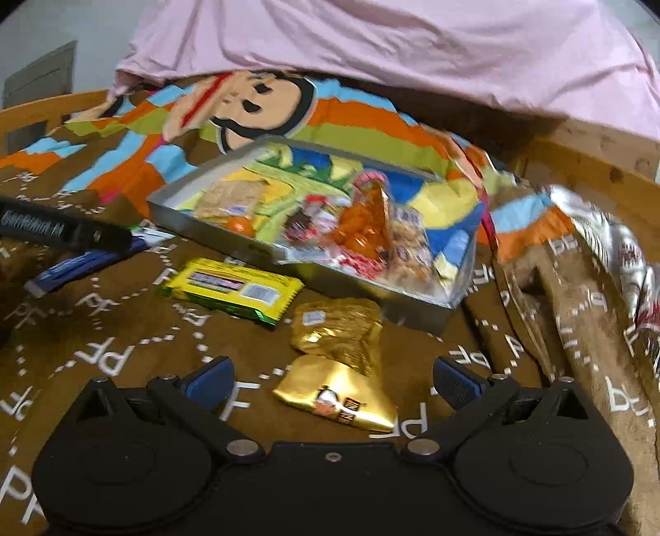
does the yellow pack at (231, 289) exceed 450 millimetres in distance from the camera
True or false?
false

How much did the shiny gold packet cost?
Can't tell from the photo

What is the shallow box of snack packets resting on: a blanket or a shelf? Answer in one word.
Blanket

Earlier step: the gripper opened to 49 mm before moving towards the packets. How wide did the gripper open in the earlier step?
The gripper opened to 49 mm.

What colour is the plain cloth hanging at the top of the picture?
Light pink

